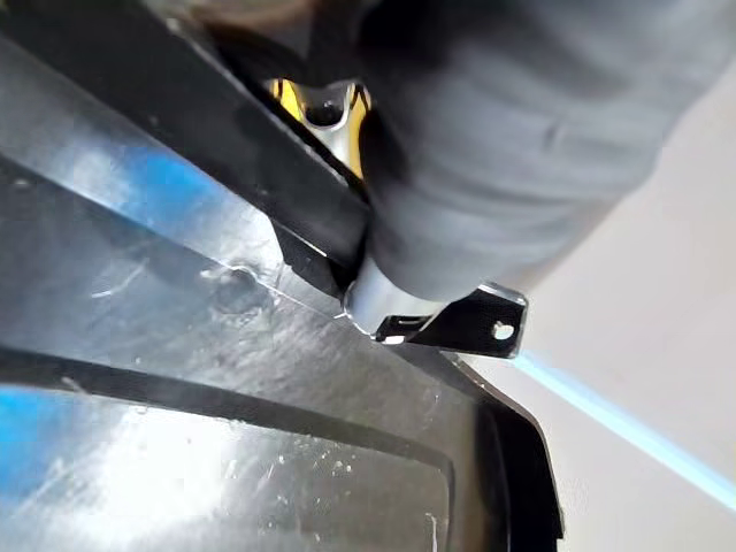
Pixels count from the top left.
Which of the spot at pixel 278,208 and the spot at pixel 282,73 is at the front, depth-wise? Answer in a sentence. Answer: The spot at pixel 282,73 is closest.
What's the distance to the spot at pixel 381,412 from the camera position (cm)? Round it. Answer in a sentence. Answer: I'd say 16 centimeters.
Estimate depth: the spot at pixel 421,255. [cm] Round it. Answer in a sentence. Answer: That's 8 centimeters.
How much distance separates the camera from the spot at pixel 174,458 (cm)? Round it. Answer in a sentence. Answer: That's 12 centimeters.
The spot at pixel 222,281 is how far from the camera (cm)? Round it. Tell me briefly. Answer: Approximately 13 centimeters.
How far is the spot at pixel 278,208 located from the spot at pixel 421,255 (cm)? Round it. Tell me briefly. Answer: About 5 centimeters.
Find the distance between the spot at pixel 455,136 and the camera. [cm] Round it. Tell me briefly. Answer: 6 centimeters from the camera.
